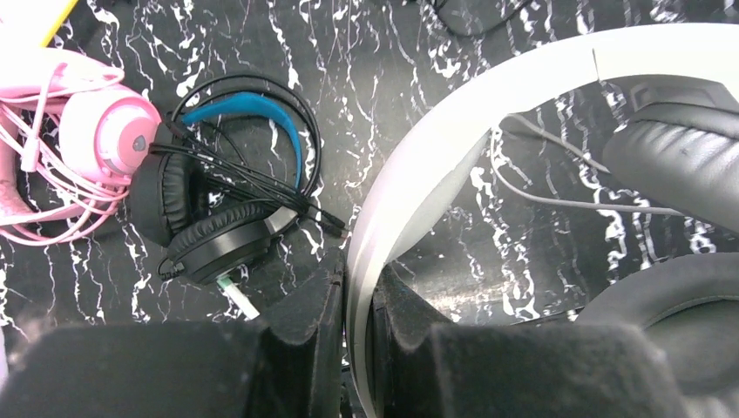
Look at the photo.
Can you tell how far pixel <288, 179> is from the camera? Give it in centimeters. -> 44.7 cm
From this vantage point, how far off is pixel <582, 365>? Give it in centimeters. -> 3.2 cm
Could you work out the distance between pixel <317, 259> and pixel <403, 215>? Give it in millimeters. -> 349 mm
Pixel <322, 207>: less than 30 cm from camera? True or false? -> False
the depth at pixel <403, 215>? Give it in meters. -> 0.103 m
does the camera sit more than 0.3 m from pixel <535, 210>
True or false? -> True
